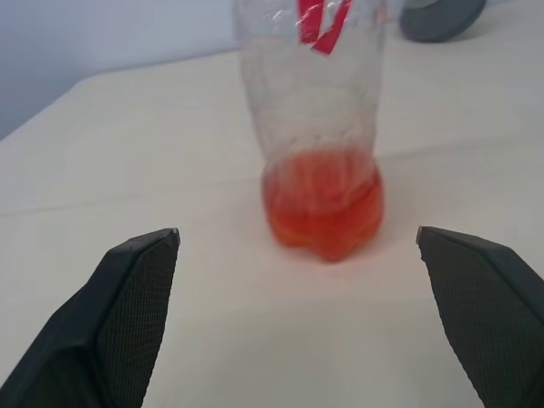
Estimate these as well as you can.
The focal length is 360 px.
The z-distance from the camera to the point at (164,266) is 3.5 in.
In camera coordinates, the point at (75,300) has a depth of 2.5 in.
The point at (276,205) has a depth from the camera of 7.4 in.
